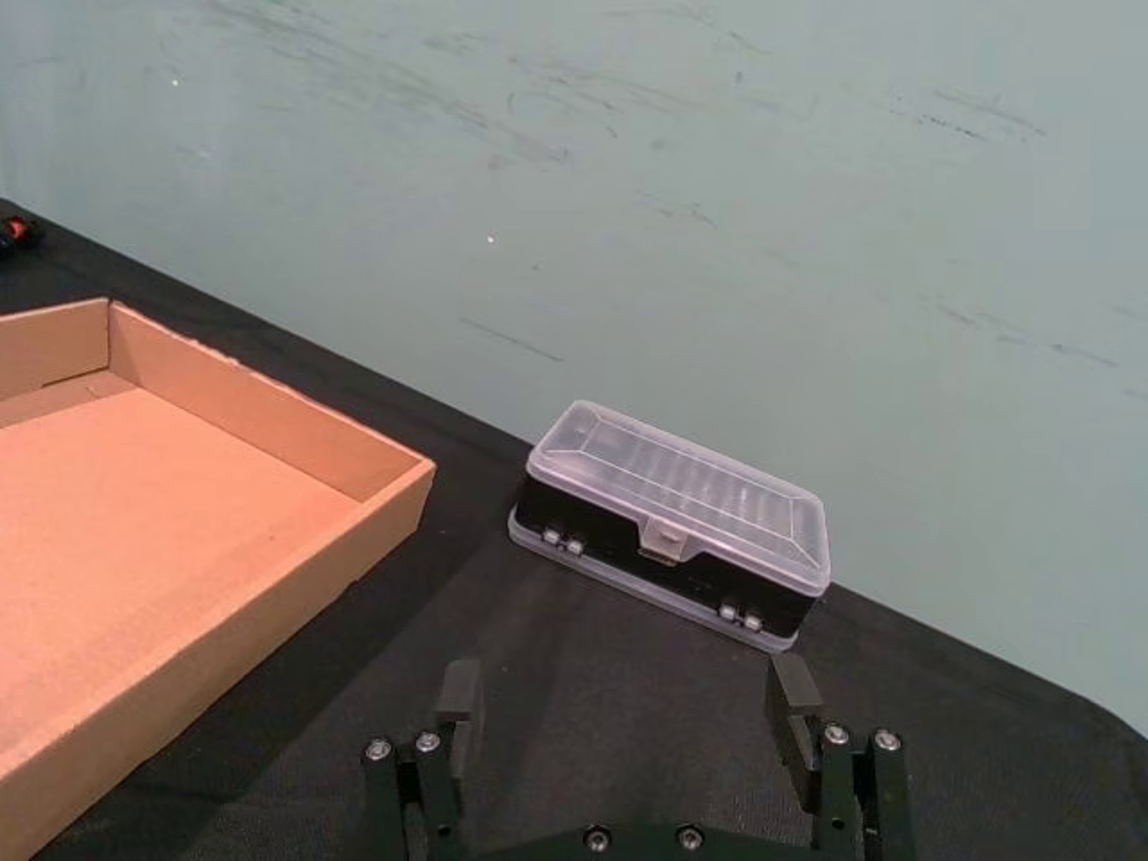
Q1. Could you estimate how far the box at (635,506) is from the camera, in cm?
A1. About 34.3 cm

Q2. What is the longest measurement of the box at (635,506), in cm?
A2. About 15.4 cm

